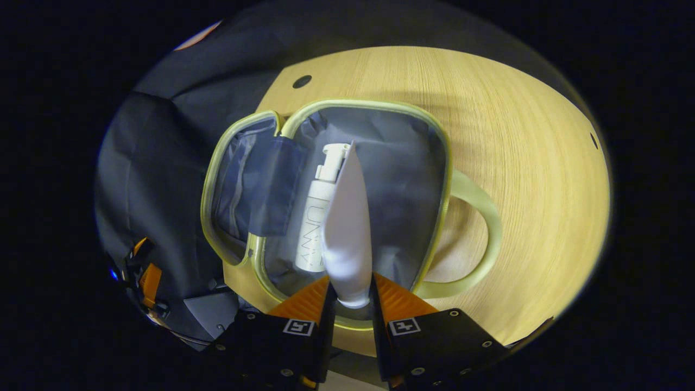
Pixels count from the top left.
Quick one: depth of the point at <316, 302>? ~95 mm.
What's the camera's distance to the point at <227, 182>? ~315 mm.
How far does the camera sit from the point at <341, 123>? ~231 mm.
